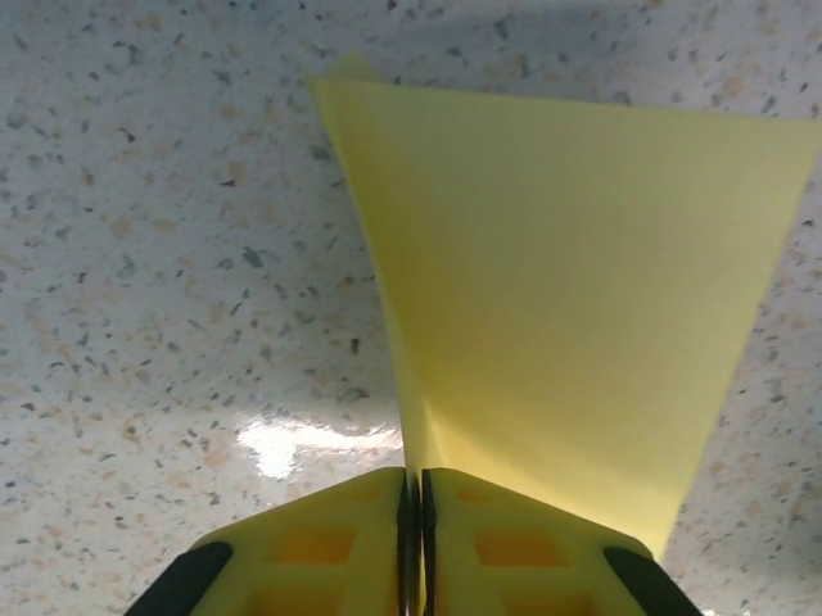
camera-to-thin yellow paper sheet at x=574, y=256 distance (m): 0.111
sideways and up-down end effector shift to the thin yellow paper sheet (m; use signs: + is right and down): (+0.034, -0.033)
